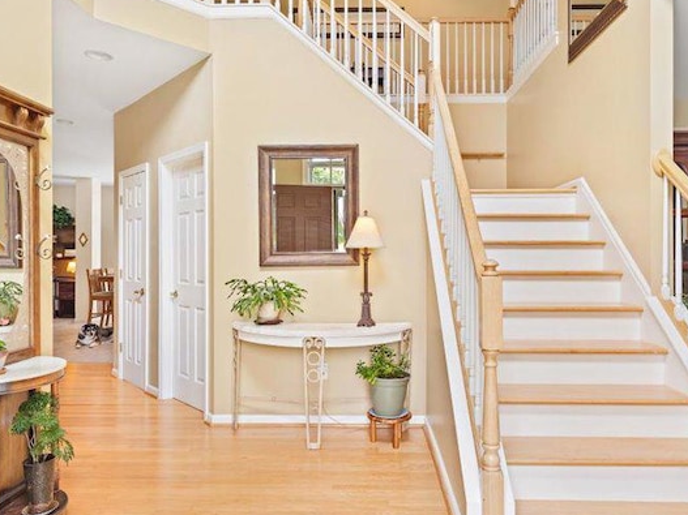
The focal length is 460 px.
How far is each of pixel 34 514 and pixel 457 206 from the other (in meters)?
2.44

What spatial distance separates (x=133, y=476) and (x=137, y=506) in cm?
35

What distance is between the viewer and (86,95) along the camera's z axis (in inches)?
173

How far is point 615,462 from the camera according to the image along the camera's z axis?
1.82 m

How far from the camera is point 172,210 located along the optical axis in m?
4.12

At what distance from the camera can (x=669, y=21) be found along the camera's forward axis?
236 centimetres

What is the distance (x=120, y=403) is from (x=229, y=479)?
1840mm

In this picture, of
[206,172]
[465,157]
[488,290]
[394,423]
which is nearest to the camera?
[488,290]

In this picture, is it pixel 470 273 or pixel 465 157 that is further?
pixel 465 157

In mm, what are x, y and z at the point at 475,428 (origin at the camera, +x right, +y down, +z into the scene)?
(536, 693, 1856)

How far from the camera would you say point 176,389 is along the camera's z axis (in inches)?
161

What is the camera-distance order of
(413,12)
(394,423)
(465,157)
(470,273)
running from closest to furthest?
(470,273) → (394,423) → (465,157) → (413,12)

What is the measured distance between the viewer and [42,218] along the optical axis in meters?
2.58

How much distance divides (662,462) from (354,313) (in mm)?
2105

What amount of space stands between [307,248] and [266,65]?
140cm

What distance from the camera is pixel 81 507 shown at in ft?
7.81

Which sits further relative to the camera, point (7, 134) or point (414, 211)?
point (414, 211)

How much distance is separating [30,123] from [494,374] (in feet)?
8.43

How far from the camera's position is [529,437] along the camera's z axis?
6.73 feet

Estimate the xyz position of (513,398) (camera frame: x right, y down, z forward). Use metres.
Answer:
(0.77, 0.63, 2.05)

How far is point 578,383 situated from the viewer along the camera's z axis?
2.25 m

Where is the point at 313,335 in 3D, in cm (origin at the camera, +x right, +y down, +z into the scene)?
(-19, 51, 302)

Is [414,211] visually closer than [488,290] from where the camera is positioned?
No
